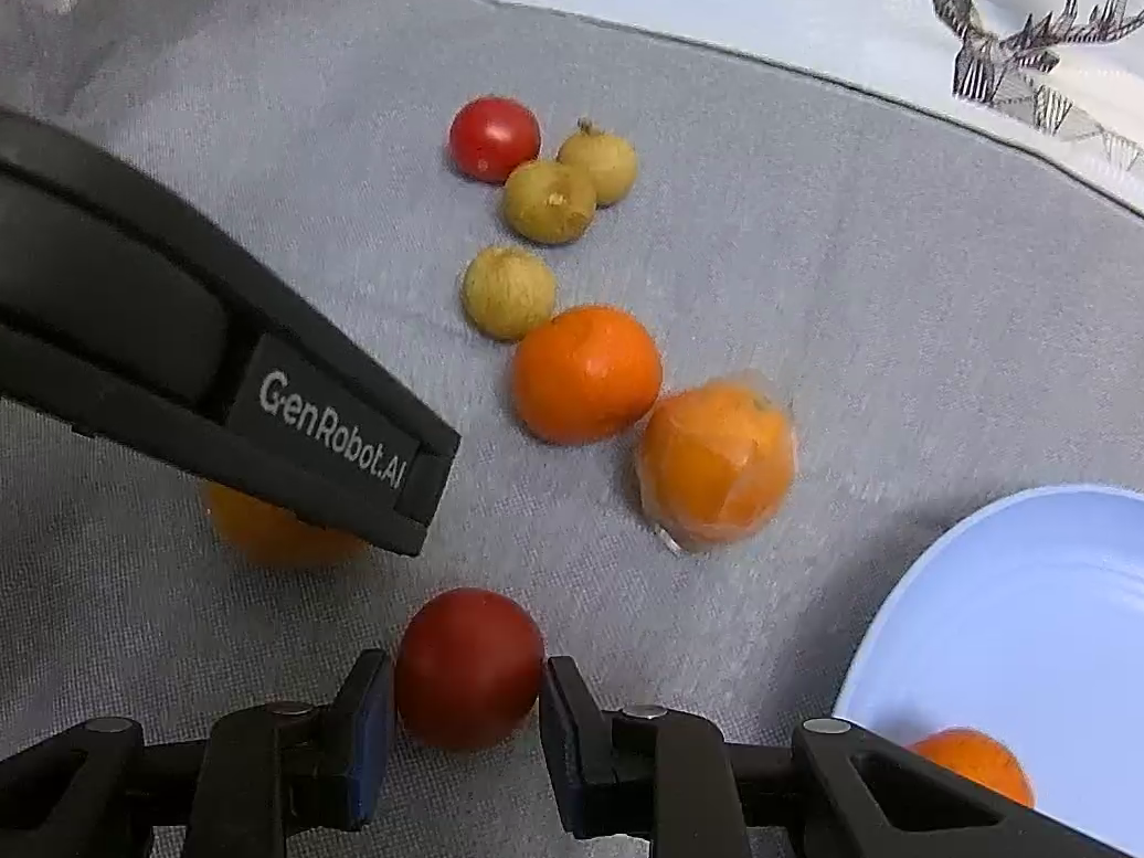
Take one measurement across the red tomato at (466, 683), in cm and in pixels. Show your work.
Real size ~ 2.9 cm
Edge pixels: (457, 752), (480, 589)
Apparent size = sqrt((480 - 457)**2 + (752 - 589)**2) = 165 px
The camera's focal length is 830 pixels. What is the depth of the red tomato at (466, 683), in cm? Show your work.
Distance = focal length * real size / apparent size = 830 * 2.9 / 165 = 14.6 cm
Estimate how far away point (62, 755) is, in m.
0.080
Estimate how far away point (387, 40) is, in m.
0.329
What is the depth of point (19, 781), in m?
0.074
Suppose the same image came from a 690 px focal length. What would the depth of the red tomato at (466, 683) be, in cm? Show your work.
Distance = focal length * real size / apparent size = 690 * 2.9 / 165 = 12.1 cm
